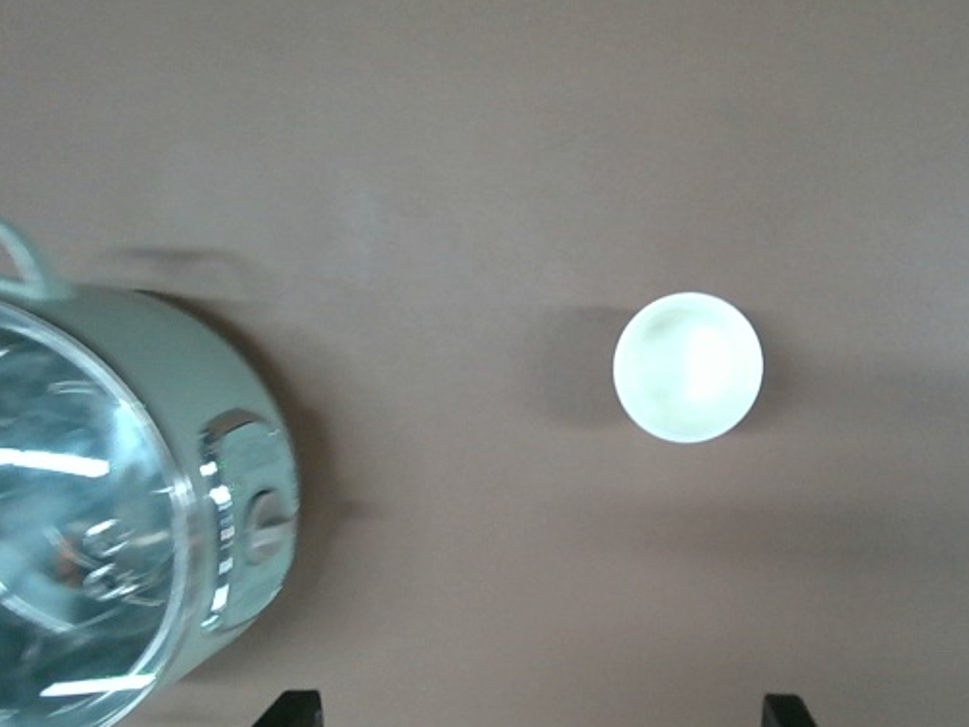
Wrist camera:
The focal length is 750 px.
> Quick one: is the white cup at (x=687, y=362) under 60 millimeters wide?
No.
